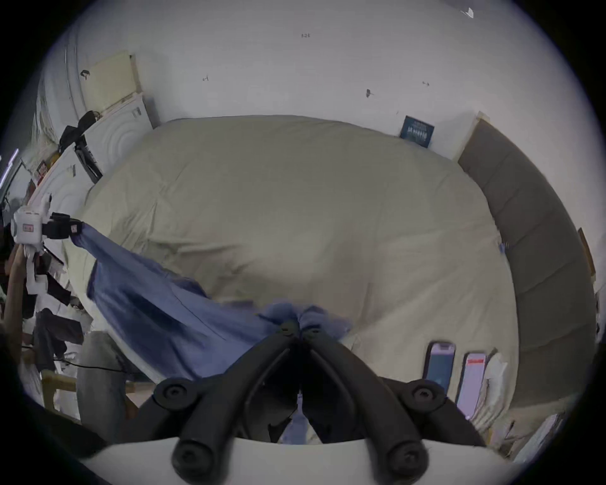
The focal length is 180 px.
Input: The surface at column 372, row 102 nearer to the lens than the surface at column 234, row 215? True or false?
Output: false
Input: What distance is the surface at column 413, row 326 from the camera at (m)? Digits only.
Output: 0.270
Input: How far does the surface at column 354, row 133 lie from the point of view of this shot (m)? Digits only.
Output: 0.702
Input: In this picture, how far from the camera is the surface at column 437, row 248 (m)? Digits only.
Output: 0.353
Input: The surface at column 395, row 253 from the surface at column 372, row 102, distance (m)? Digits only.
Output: 0.831
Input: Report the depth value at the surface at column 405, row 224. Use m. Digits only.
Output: 0.392
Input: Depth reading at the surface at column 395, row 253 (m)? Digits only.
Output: 0.351
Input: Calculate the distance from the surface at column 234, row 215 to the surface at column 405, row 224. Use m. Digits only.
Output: 0.410
